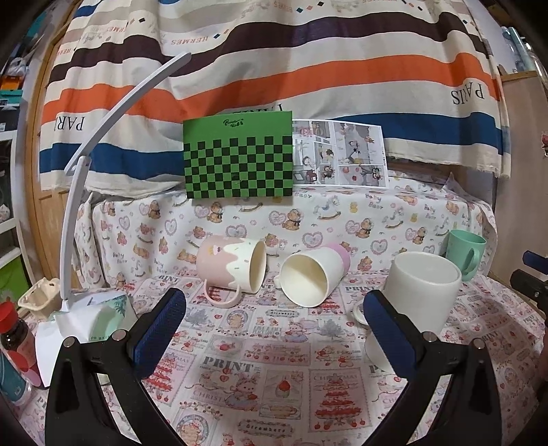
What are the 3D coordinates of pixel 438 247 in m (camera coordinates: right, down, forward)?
(0.358, 0.039, 0.353)

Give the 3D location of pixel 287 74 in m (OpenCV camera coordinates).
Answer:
(0.033, -0.350, 0.383)

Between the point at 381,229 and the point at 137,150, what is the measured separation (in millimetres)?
497

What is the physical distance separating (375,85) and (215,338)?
1.873 feet

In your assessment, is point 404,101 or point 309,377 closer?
point 309,377

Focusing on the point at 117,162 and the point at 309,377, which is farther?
the point at 117,162

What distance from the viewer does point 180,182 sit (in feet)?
1.296

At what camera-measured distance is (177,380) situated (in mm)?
154

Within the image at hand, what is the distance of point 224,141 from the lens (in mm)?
293

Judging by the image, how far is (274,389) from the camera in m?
0.155

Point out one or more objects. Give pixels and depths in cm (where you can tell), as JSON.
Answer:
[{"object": "red-capped bottle", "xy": [17, 343]}, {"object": "green checkered box", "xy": [238, 160], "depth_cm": 30.3}, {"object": "white-and-pink cup", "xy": [313, 276], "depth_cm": 30.6}, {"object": "tissue box", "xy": [103, 316], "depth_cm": 14.4}, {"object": "white desk lamp", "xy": [74, 220]}, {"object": "plain white cup", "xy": [418, 292], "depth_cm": 13.4}]

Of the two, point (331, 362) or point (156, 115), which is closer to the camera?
point (331, 362)

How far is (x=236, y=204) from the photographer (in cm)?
34.6

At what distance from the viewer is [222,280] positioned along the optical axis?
0.293 meters

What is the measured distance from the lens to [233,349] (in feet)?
0.674

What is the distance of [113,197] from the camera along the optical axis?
1.190ft

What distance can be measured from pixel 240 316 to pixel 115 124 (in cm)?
43.5

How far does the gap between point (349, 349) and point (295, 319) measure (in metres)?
0.084
